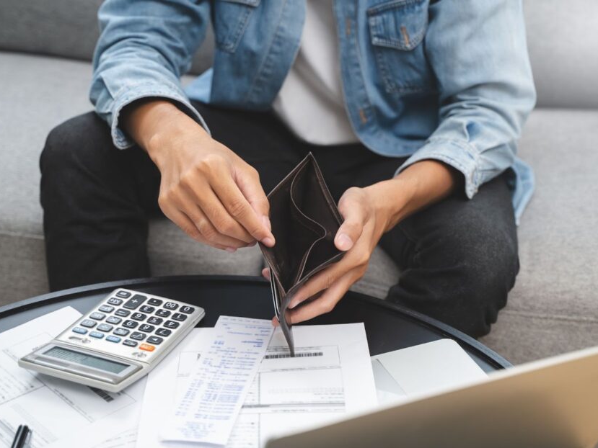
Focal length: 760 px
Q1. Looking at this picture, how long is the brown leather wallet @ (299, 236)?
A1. around 187 mm

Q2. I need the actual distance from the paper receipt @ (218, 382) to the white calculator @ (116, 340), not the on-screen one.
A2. around 106 mm

